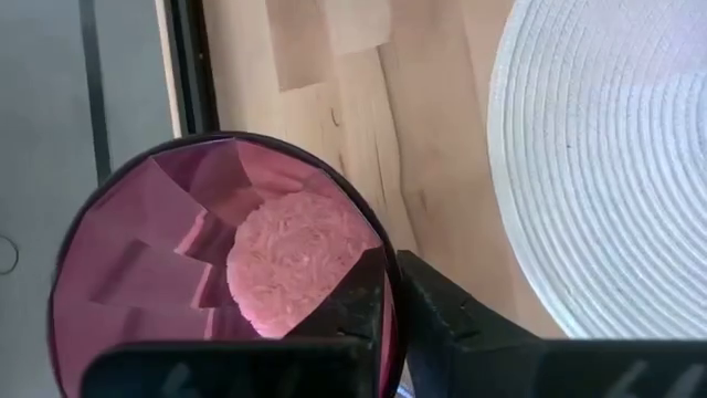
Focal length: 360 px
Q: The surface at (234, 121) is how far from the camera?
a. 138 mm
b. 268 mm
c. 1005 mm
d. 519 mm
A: b. 268 mm
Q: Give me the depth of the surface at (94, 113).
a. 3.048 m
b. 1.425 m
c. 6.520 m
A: b. 1.425 m
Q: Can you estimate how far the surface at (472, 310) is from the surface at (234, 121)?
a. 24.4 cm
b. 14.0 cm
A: a. 24.4 cm
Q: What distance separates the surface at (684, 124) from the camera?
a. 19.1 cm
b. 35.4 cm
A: a. 19.1 cm
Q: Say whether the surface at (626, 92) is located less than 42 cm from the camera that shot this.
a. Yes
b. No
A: a. Yes
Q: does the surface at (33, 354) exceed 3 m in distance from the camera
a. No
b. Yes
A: a. No
